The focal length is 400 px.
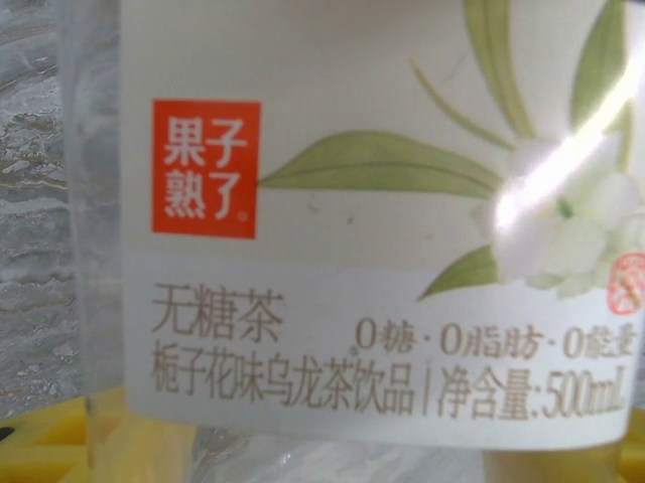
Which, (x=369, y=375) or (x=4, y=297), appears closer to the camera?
(x=369, y=375)

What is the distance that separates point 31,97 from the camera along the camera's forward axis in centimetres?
30.5

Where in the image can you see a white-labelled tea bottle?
[353,201]

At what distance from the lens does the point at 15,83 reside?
1.016ft

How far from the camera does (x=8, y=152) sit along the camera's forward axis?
0.912ft

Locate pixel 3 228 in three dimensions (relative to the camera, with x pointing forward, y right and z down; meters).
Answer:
(0.250, -0.208, -0.008)

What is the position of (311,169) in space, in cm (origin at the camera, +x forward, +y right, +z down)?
(5.2, -0.2, -1.0)

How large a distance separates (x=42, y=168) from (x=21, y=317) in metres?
0.110

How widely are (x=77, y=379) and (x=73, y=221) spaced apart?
10.1 cm

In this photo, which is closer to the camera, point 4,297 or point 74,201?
point 4,297

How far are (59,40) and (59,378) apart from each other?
29.2 cm

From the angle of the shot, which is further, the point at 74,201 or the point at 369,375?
the point at 74,201

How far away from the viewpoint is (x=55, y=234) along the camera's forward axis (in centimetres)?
25.4

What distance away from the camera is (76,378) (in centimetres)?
21.5

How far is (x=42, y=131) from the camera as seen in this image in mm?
291

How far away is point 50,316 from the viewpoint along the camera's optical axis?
22.9 centimetres

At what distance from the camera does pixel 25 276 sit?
238 millimetres

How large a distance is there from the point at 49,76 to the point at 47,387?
0.250 meters
